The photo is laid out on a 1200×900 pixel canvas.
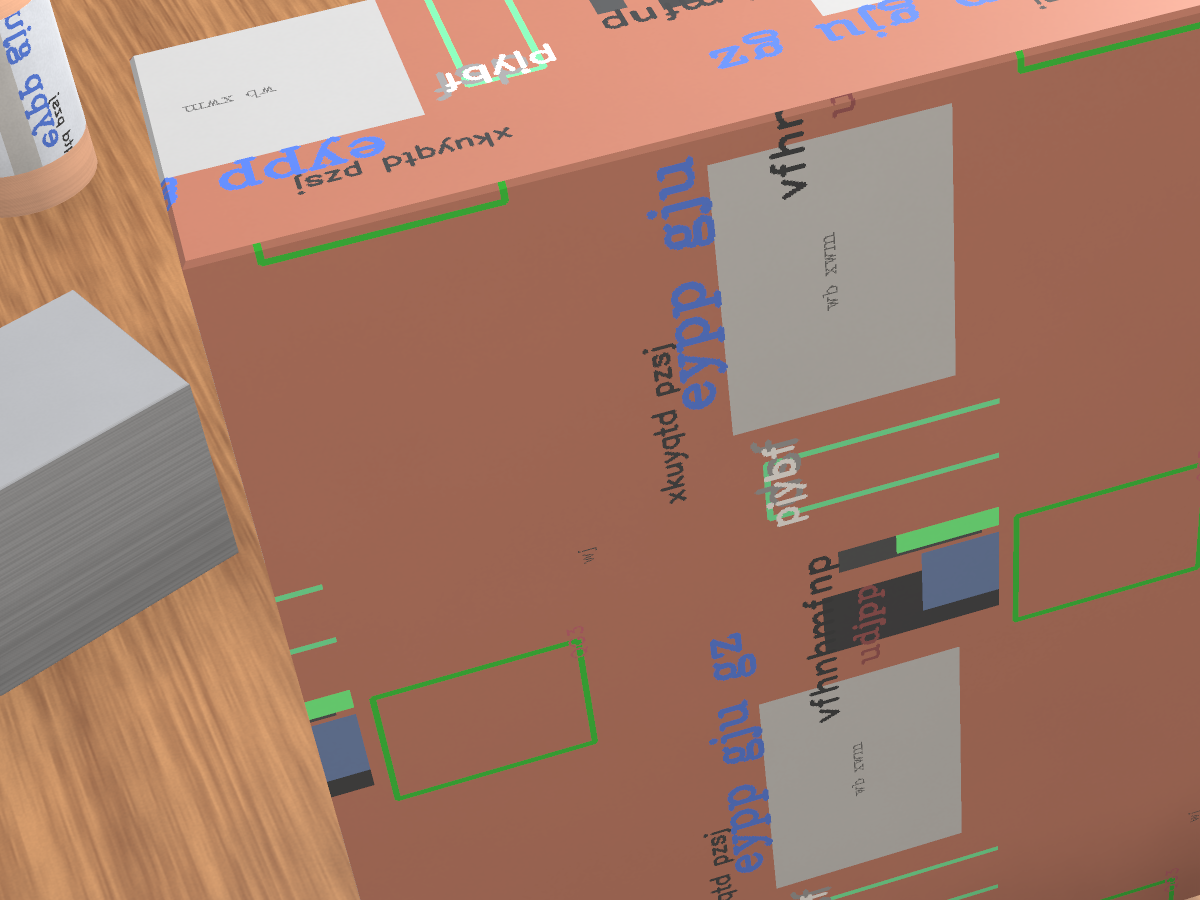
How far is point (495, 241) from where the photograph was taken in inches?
12.92

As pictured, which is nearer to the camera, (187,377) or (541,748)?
(541,748)

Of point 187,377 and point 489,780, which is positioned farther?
point 187,377

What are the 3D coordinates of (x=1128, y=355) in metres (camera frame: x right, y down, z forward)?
(0.087, -0.015, 0.377)

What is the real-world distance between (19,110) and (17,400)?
176 millimetres

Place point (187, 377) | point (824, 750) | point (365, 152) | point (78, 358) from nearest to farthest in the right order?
1. point (365, 152)
2. point (824, 750)
3. point (78, 358)
4. point (187, 377)

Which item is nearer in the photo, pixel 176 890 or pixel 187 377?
pixel 176 890

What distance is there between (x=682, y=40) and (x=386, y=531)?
8.8 centimetres

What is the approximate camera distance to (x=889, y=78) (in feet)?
1.091

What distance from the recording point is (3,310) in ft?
2.253

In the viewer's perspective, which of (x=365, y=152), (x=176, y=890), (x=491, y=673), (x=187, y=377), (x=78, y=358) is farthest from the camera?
(x=187, y=377)

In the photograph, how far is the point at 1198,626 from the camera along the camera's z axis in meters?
0.424

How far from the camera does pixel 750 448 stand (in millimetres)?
366

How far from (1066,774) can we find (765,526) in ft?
0.332

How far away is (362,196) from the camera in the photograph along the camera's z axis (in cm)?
32.4

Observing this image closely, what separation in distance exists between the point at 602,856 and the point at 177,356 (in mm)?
289

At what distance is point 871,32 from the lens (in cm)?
34.3

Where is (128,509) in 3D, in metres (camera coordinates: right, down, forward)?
(-0.115, 0.015, 0.561)

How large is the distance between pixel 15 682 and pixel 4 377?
7.5 centimetres

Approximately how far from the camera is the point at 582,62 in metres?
0.345

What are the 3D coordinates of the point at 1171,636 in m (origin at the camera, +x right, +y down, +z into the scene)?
(0.105, 0.034, 0.424)

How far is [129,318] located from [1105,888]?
13.55 inches

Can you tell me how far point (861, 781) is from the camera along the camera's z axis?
1.393 feet
